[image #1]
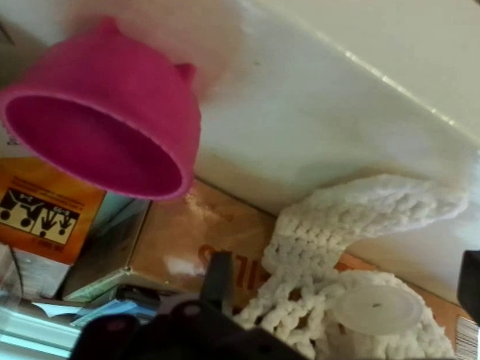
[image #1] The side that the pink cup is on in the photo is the left.
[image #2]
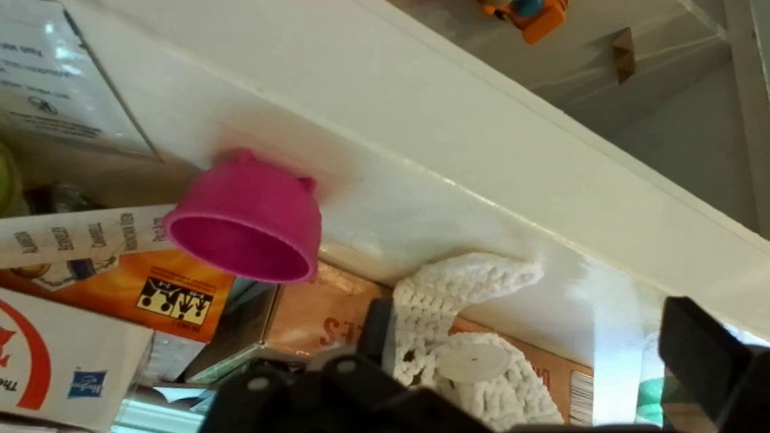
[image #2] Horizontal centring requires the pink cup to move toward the right.
